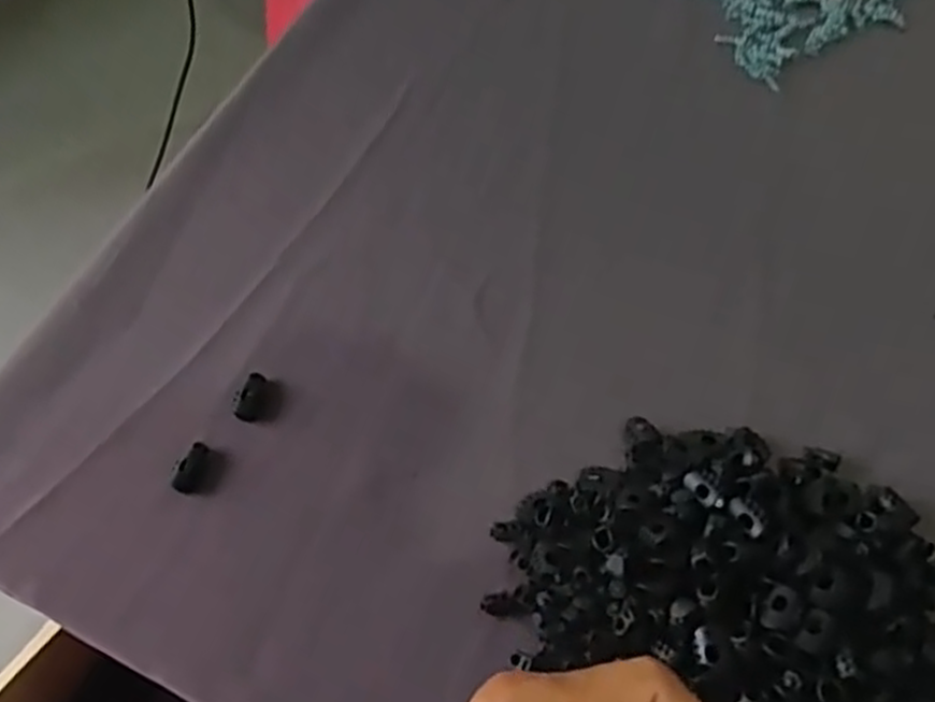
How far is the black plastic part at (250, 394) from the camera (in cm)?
48.5
